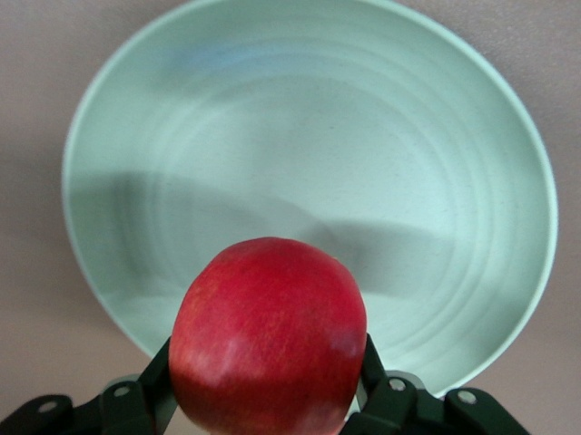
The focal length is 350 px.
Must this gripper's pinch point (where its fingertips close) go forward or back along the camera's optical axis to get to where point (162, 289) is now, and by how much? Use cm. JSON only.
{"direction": "forward", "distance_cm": 4.4}

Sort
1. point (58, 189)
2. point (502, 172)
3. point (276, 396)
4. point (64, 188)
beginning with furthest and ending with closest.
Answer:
point (58, 189) > point (64, 188) > point (502, 172) > point (276, 396)

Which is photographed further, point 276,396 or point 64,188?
point 64,188

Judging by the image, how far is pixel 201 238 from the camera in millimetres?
191

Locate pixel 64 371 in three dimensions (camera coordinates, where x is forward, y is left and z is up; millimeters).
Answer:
(271, 178, -119)

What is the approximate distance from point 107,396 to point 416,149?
0.483 ft

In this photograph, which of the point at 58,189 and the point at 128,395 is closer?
the point at 128,395

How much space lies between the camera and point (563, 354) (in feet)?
0.627

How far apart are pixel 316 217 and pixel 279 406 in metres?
0.094

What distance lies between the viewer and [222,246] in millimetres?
191

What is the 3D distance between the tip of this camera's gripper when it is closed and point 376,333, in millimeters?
69

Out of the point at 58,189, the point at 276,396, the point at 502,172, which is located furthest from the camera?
the point at 58,189

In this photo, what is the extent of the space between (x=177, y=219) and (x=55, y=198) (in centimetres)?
7.6

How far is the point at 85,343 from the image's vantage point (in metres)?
0.252

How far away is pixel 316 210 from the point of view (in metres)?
0.174

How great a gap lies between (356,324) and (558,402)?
0.588 ft

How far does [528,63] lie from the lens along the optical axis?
5.34 inches

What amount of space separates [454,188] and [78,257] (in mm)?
192

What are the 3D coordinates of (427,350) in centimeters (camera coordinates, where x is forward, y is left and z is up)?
(19.0, -7.3, -7.2)

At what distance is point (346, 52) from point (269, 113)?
42 millimetres

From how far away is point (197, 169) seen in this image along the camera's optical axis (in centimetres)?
17.4

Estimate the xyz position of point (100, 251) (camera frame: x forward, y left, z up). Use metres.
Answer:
(0.190, 0.105, -0.018)

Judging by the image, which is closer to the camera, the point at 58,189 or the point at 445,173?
the point at 445,173

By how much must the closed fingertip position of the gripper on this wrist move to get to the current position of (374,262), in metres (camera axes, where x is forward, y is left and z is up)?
(0.017, -0.053, 0.037)

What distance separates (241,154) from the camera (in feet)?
0.550

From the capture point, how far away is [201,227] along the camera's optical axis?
0.618ft

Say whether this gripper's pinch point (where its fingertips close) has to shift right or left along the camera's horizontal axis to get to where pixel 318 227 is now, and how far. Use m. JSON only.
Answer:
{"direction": "right", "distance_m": 0.024}
